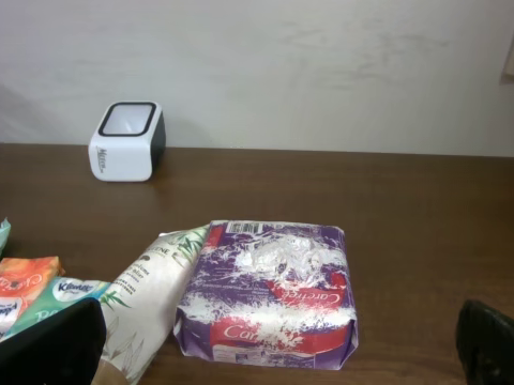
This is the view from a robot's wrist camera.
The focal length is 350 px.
<question>depth from camera for the purple pack
No need to be exact. Say it as you would aloud.</question>
<answer>Nine inches</answer>
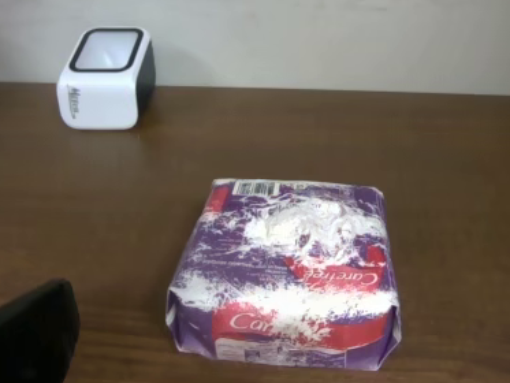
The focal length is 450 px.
<question>depth from camera for the purple pack
No need to be exact. Say it as you would aloud.</question>
<answer>Nine inches</answer>
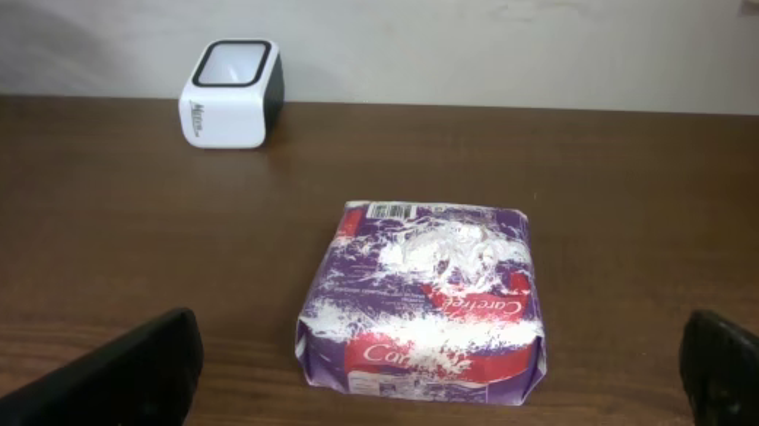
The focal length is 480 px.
<question>depth from camera for the purple pack
No need to be exact. Say it as you would aloud.</question>
<answer>Nine inches</answer>
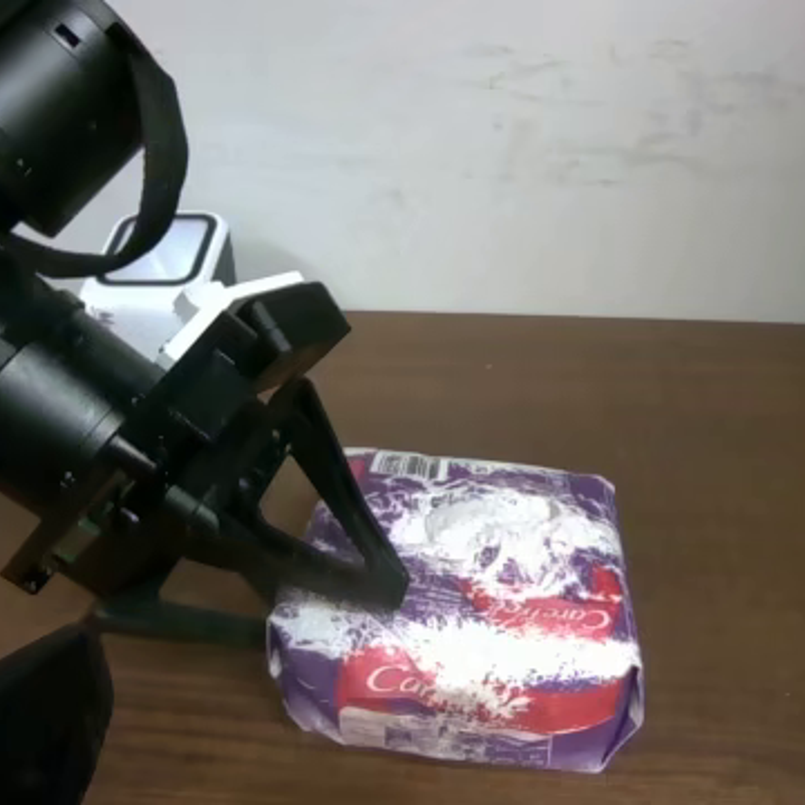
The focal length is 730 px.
<question>depth from camera for the purple pack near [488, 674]
No need to be exact. Say it as you would aloud.</question>
<answer>Nine inches</answer>
